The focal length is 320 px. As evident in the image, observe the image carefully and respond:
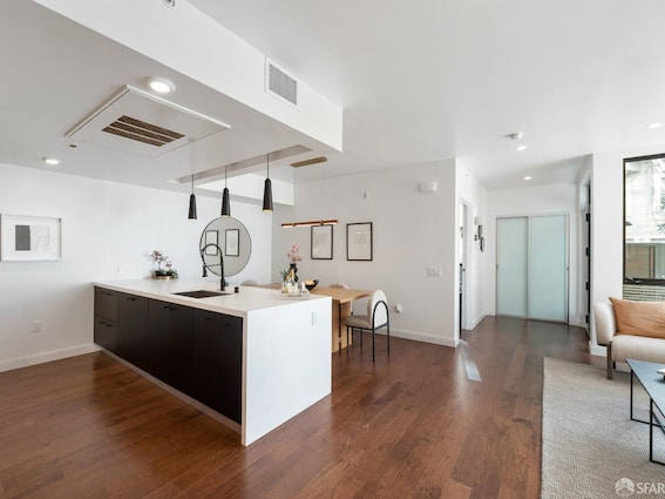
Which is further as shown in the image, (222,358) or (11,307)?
(11,307)

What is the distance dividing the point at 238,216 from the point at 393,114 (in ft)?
12.3

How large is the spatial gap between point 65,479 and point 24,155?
2973mm

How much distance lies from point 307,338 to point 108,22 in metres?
2.31

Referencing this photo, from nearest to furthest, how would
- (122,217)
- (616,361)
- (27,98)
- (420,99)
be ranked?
(27,98) → (420,99) → (616,361) → (122,217)

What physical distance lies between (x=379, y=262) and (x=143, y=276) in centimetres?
351

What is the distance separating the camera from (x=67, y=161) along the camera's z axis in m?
3.24

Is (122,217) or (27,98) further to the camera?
(122,217)

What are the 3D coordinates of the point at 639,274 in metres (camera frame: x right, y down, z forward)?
(3.66, 0.29, 4.01)

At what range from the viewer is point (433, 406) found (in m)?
2.75

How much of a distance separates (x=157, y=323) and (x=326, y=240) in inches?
130

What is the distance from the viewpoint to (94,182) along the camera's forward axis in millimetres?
3992

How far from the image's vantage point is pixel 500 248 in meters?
6.72

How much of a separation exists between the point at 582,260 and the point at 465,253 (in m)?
2.21

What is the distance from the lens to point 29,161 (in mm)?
3236

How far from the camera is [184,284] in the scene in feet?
12.3

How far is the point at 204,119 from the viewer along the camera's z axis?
210 centimetres

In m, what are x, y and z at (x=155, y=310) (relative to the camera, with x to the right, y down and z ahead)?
(-1.68, 0.58, 2.96)

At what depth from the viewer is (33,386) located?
9.67 feet

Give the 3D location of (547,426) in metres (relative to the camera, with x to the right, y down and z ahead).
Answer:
(1.59, 1.32, 2.46)

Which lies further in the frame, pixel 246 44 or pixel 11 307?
pixel 11 307

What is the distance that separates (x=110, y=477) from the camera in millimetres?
1804

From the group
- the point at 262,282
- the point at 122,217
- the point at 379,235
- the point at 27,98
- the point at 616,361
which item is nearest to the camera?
the point at 27,98
